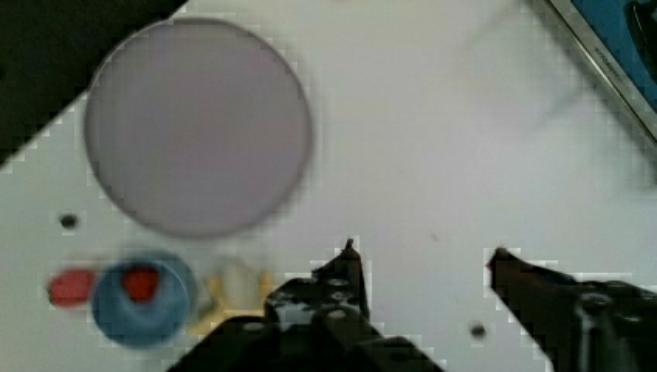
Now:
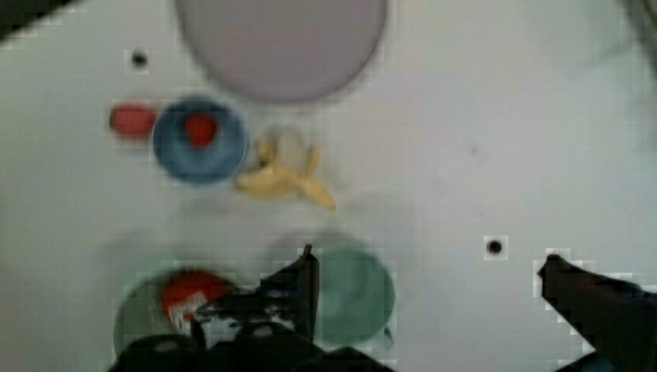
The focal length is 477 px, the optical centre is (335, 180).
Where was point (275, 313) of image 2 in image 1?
on the gripper
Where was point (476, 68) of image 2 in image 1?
out of view
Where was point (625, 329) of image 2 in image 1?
on the gripper
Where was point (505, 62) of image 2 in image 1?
out of view
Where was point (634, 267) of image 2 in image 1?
out of view
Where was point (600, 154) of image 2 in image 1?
out of view
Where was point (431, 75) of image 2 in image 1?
out of view
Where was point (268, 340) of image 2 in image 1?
on the gripper
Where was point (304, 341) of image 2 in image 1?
on the gripper
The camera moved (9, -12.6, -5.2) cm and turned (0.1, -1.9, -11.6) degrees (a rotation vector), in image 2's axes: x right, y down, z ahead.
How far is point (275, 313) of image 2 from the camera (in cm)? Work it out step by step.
In image 1: it moves with the camera, so can't triangulate
Depth: about 11.3 cm
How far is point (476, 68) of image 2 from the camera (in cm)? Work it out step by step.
In image 1: out of view, so can't triangulate
Depth: about 58.7 cm
